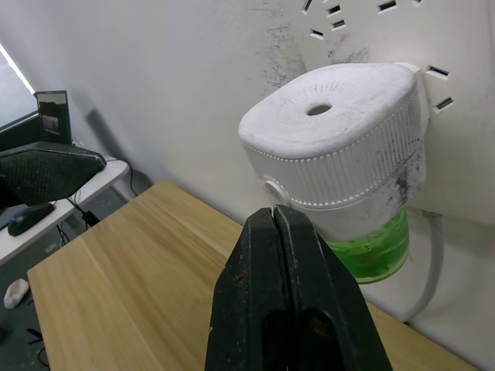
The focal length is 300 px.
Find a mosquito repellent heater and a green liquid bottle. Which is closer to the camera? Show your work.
Mosquito repellent heater: pixel (334, 143), depth ≈ 8.1 cm
Green liquid bottle: pixel (373, 256), depth ≈ 11.5 cm
Depths: 8.1 < 11.5
Closer to the camera: mosquito repellent heater
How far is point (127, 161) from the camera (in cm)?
88.1
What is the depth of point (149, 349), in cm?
34.2
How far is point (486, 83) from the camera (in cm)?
9.7
